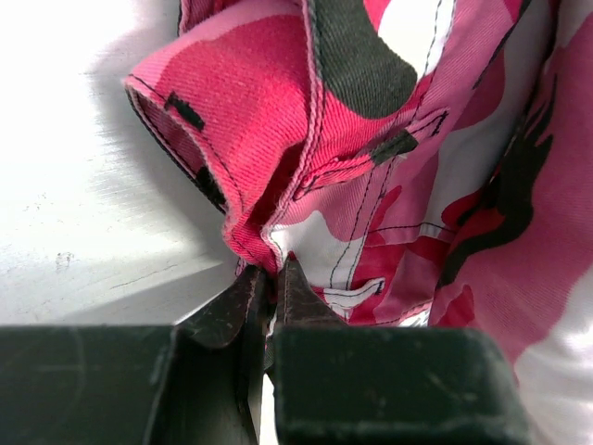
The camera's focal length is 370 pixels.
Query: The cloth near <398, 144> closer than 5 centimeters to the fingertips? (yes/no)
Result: no
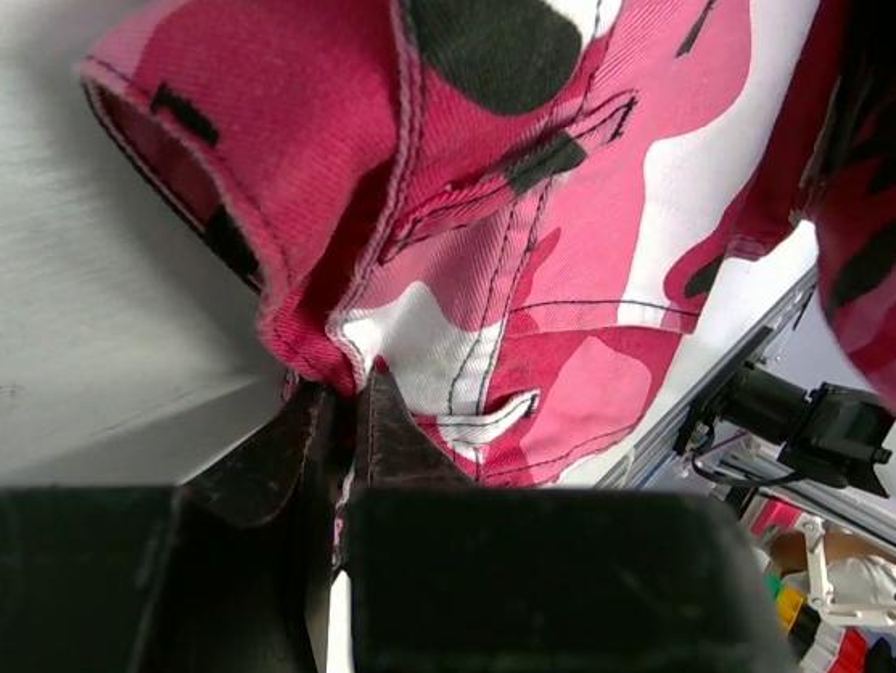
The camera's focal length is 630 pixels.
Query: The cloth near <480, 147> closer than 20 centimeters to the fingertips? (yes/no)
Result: yes
